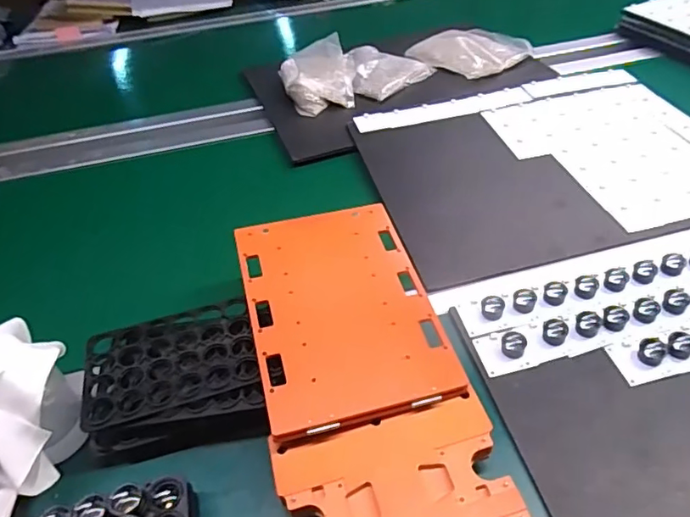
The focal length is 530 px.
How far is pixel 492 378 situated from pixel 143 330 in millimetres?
319

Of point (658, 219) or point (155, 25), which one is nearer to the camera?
point (658, 219)

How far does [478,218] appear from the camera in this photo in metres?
0.65

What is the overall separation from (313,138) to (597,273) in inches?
17.41

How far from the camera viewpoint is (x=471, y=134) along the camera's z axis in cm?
75.5

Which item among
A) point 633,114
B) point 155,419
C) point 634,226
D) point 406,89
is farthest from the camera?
point 406,89

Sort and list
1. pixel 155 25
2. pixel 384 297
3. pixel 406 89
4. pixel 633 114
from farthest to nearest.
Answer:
pixel 155 25 > pixel 406 89 > pixel 633 114 > pixel 384 297

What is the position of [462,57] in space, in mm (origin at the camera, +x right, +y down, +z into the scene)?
(203, -348, 899)

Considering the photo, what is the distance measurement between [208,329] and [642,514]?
375 millimetres

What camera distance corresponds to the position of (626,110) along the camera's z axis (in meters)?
0.76

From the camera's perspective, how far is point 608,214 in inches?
24.01

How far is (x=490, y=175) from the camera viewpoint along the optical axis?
693 mm

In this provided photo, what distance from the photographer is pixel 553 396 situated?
0.45m

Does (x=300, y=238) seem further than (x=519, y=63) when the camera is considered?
No

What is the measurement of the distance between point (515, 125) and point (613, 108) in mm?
153

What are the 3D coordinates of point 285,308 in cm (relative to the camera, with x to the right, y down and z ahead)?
(-5.3, 4.5, 47.5)

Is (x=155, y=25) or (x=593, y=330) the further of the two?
(x=155, y=25)

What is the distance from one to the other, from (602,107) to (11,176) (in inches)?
35.07

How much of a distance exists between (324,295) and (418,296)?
0.09 meters

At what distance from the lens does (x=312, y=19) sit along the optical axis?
1328 millimetres

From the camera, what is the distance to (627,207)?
0.62 meters

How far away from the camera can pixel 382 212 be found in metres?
0.56

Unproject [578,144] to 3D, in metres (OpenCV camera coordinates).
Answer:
(0.321, -0.157, 0.710)
